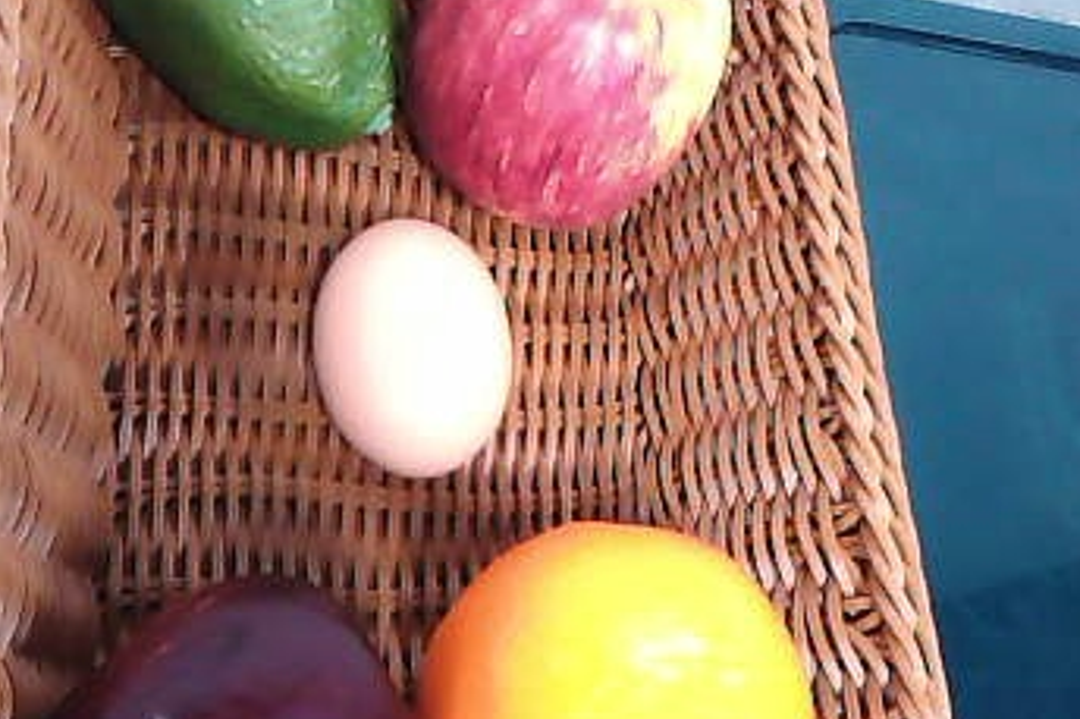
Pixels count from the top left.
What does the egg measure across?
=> My estimate is 43 millimeters.
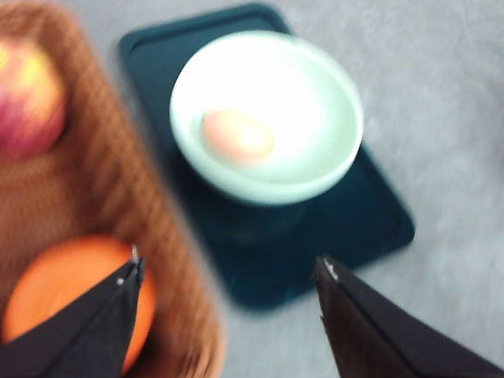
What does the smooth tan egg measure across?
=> My estimate is 62 millimeters.
